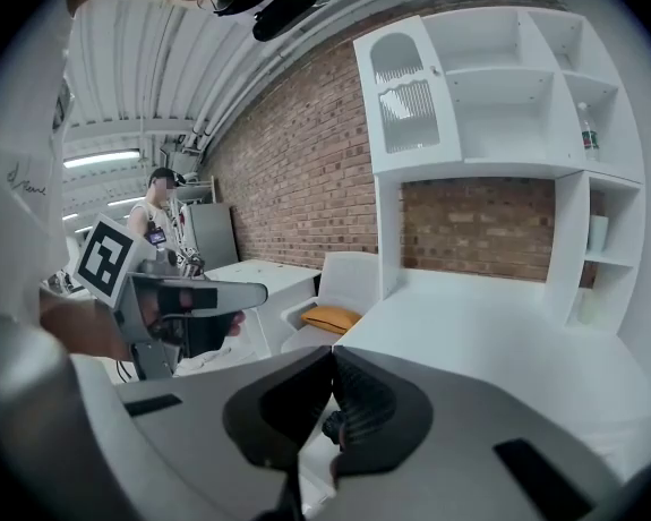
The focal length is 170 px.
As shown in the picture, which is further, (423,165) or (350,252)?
(350,252)

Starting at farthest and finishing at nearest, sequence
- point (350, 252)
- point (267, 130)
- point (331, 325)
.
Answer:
point (267, 130)
point (350, 252)
point (331, 325)

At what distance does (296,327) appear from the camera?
1057 mm

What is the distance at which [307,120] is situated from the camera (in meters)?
1.042

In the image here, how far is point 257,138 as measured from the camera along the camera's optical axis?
57.44 inches

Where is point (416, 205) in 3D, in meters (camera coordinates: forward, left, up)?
(0.766, -0.444, 0.273)

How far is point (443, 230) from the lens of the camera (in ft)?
2.328

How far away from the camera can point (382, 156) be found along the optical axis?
0.522m

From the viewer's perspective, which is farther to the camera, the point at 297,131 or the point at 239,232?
the point at 239,232

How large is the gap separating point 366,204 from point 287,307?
0.788 m

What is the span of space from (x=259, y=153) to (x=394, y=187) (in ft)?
4.671

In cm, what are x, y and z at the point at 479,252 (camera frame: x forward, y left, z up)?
(61.9, -69.8, 4.3)

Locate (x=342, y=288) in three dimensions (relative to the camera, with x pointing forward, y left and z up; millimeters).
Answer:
(1072, -107, -176)

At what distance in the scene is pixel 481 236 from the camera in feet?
1.967

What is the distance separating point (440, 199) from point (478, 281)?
0.403m

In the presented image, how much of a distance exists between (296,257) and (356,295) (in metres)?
0.680

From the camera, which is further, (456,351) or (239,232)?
(239,232)

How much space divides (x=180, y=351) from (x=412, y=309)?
65.5cm

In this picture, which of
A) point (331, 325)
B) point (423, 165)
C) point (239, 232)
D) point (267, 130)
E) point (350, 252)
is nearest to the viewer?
point (423, 165)

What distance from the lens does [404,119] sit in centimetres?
44.5

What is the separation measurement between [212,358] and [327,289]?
52.90 inches

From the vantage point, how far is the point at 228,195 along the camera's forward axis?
217.5cm

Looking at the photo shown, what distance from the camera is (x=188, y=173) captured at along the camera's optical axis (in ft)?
6.582
